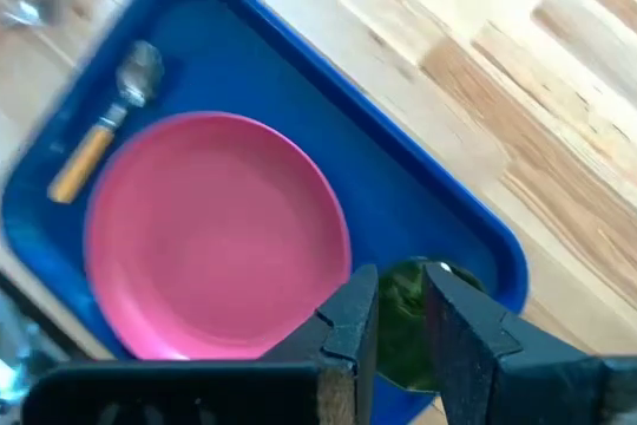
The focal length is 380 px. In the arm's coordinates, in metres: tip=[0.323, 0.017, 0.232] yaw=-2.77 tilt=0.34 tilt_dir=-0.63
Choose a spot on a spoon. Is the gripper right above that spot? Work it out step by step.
Spoon: at (140, 71)
Spot straight below the gripper: (430, 215)
Offset right in the picture ≈ -0.274 m
Offset up in the picture ≈ 0.137 m
Picture right, in the arm's axes = (cos(yaw), sin(yaw)) = (cos(-2.77), sin(-2.77)) = (-0.932, -0.363)
Picture up, in the arm's axes = (-sin(yaw), cos(yaw)) = (0.363, -0.932)
Move = offset right * picture right + offset up * picture up = -0.274 * (-0.932, -0.363) + 0.137 * (0.363, -0.932) = (0.305, -0.028) m
New position = tip + move = (0.323, 0.017) + (0.305, -0.028) = (0.628, -0.011) m
Distance to move = sqrt(0.305^2 + (-0.028)^2) = 0.306 m
Lined up (within 0.02 m)? 0.306 >= 0.02, so no
